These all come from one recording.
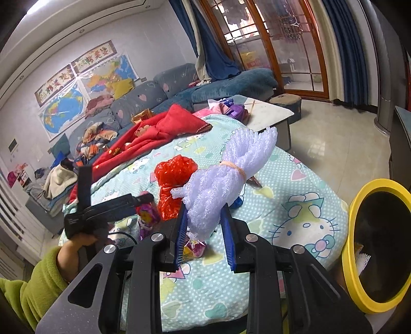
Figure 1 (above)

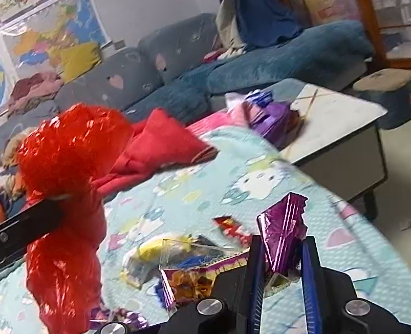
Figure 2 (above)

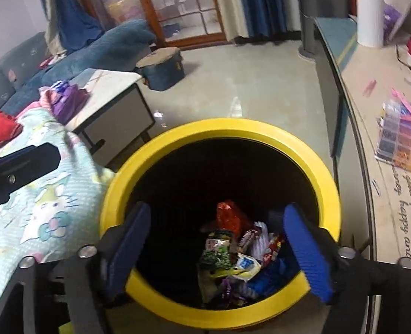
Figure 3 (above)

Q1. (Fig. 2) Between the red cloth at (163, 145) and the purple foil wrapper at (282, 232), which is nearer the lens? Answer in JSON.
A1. {"estimate": "purple foil wrapper"}

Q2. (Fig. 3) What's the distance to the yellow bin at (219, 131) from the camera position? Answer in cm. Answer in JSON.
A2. {"estimate_cm": 32.4}

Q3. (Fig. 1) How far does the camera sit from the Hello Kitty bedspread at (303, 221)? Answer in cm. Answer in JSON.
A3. {"estimate_cm": 17.6}

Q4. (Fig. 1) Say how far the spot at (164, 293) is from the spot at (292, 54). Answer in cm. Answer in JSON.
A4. {"estimate_cm": 255.5}

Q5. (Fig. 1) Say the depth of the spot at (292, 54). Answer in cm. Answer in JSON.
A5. {"estimate_cm": 148.7}

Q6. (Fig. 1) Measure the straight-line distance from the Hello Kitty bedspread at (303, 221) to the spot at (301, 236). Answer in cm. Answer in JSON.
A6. {"estimate_cm": 2.2}

